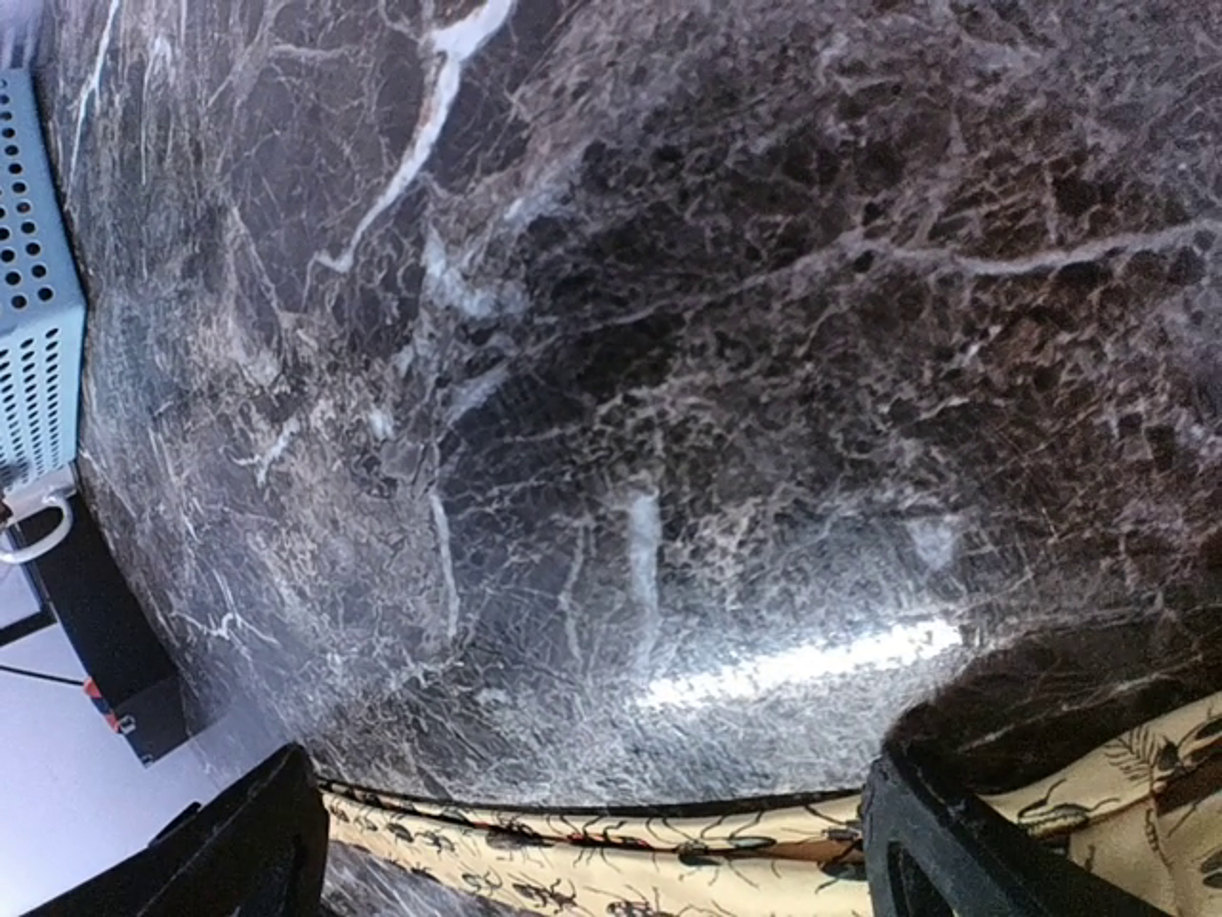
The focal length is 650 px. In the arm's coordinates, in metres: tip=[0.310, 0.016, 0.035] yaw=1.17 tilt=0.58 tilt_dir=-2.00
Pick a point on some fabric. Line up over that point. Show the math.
Fabric: at (1104, 826)
Where the gripper would land: (680, 687)
Error right in the image ≈ 0.076 m
Error up in the image ≈ 0.011 m (as if seen from straight overhead; perspective puts the point's pixel below the landing spot)
Image right, in the arm's axes = (cos(yaw), sin(yaw)) = (cos(1.17), sin(1.17)) = (0.390, 0.921)
Image up, in the arm's axes = (-sin(yaw), cos(yaw)) = (-0.921, 0.390)
Move = error right * image right + error up * image up = 0.076 * (0.390, 0.921) + 0.011 * (-0.921, 0.390) = (0.020, 0.074) m
New position = tip + move = (0.310, 0.016) + (0.020, 0.074) = (0.330, 0.090) m
Length of the move = sqrt(0.020^2 + 0.074^2) = 0.077 m
Lined up before moving (within 0.02 m)? 0.077 >= 0.02, so no
